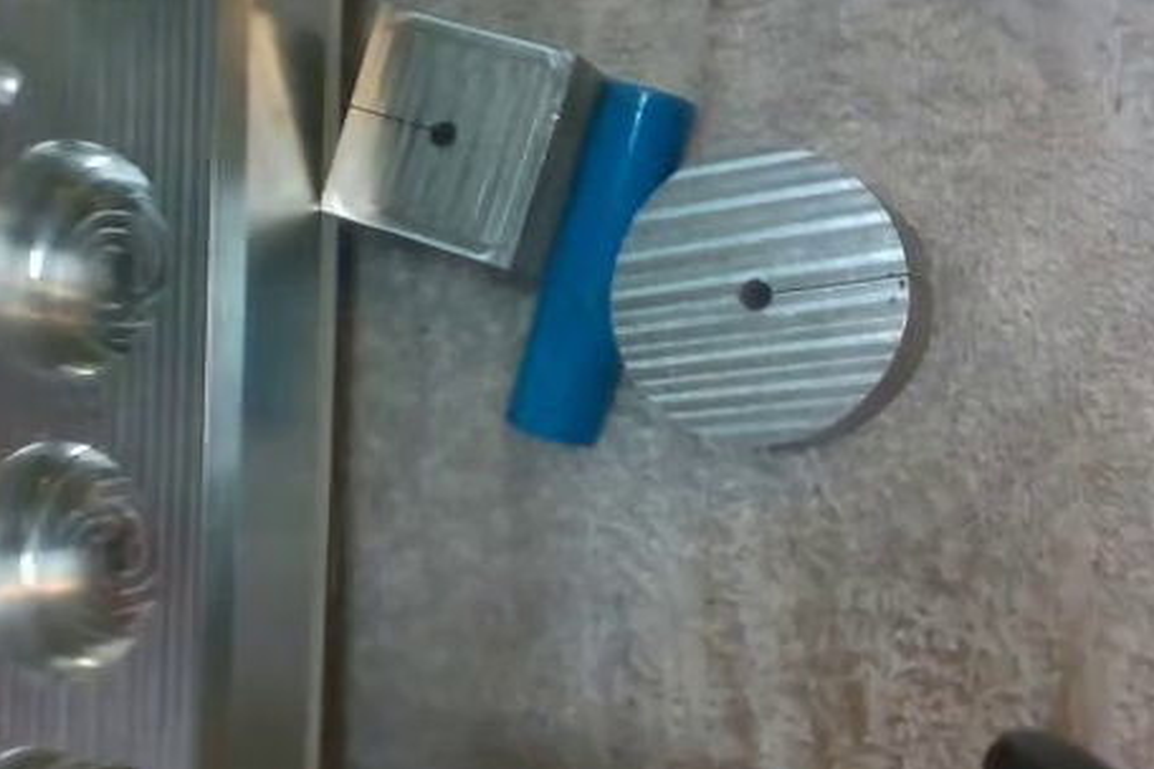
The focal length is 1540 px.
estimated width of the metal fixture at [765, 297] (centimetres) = 5
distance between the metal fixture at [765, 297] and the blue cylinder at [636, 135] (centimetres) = 4
